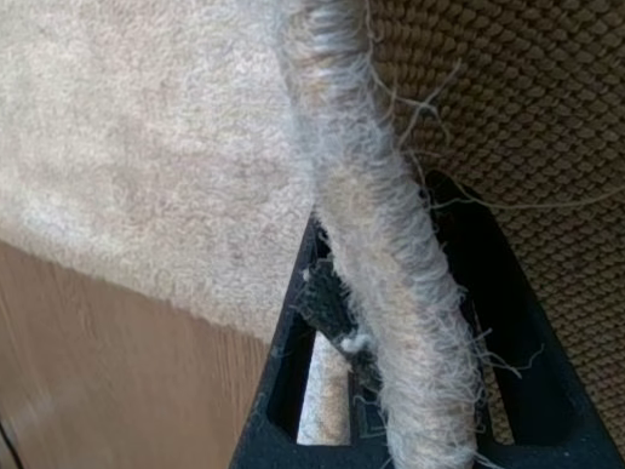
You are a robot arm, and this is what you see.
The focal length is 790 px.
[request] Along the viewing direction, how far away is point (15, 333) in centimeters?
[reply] Around 74.7 cm.
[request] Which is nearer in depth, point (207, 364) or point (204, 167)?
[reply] Point (204, 167) sits closer.
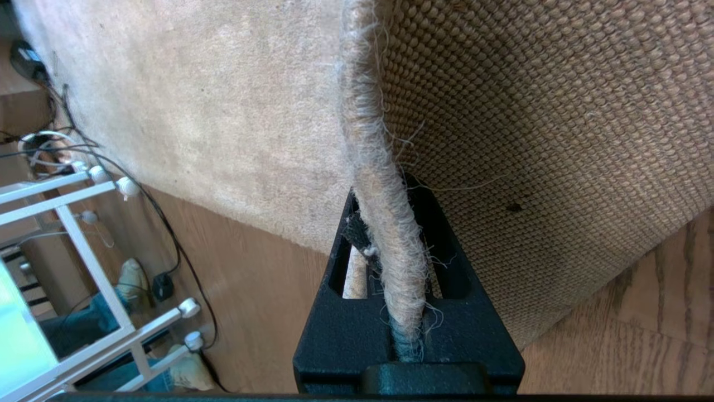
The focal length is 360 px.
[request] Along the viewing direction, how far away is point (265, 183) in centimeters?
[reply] Around 48.6 cm.
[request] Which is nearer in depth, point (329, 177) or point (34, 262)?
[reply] Point (329, 177) sits closer.
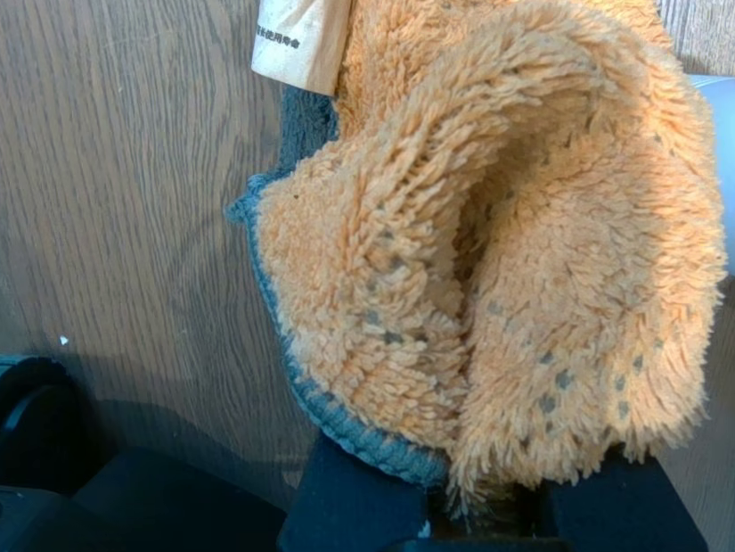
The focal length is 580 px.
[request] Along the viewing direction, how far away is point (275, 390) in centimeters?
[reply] Around 48.8 cm.
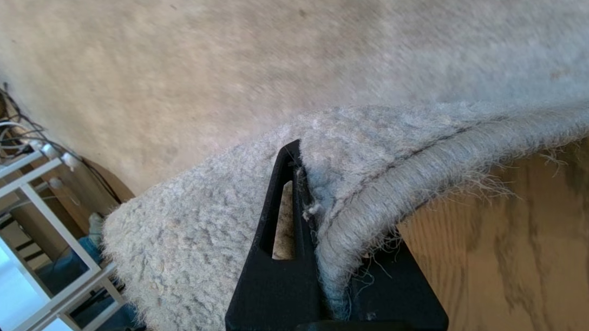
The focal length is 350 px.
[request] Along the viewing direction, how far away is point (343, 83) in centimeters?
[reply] Around 26.4 cm.
